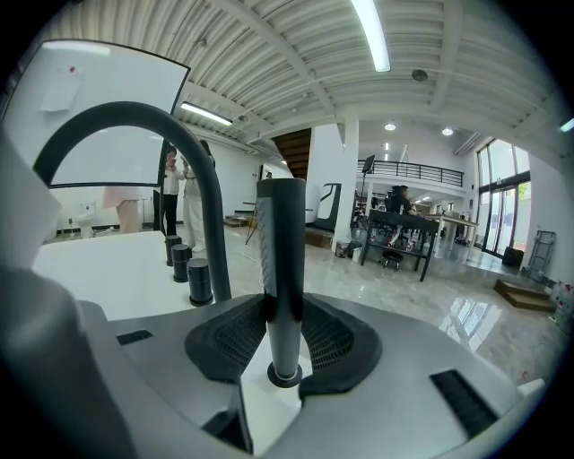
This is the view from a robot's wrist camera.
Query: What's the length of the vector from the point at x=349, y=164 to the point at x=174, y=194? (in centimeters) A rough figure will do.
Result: Approximately 301 centimeters.
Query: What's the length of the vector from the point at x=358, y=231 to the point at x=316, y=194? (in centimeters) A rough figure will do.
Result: Approximately 133 centimeters.
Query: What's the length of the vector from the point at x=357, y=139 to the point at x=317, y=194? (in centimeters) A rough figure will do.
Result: Approximately 150 centimeters.
